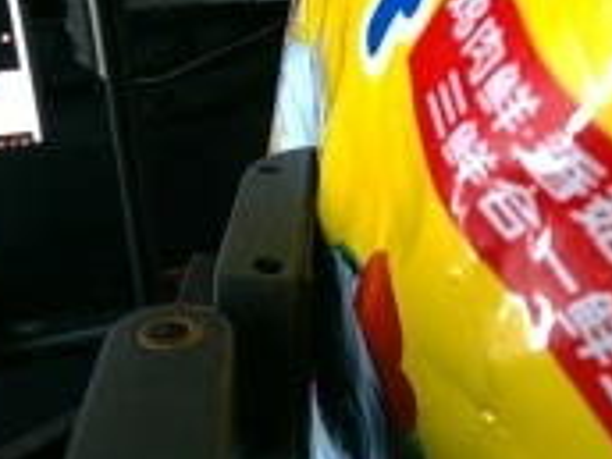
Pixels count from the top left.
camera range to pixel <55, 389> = 167 cm
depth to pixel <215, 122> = 194 cm
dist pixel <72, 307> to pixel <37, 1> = 77 cm
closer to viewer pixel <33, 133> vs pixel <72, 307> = pixel <33, 133>
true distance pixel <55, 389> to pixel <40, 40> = 75 cm
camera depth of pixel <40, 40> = 172 cm
